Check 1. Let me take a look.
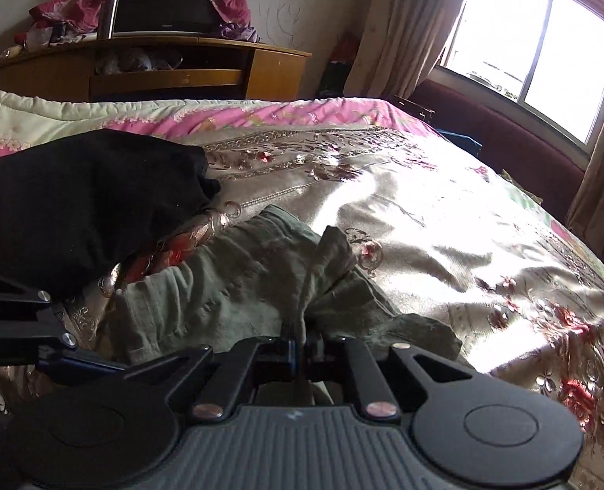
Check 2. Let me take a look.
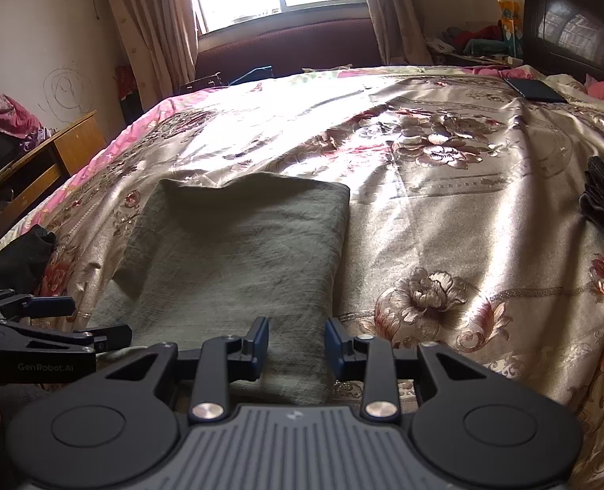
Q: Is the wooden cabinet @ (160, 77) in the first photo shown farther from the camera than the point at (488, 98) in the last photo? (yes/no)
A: Yes
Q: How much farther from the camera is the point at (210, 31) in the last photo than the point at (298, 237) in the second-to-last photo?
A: 1.620 meters
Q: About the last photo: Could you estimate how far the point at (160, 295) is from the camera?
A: 0.213 meters
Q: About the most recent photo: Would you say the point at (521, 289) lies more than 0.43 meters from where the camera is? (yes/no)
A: No
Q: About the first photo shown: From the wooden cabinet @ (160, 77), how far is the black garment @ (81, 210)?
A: 0.875 meters
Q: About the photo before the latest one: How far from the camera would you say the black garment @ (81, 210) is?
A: 0.202 meters
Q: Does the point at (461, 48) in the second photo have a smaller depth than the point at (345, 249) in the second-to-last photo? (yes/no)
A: No
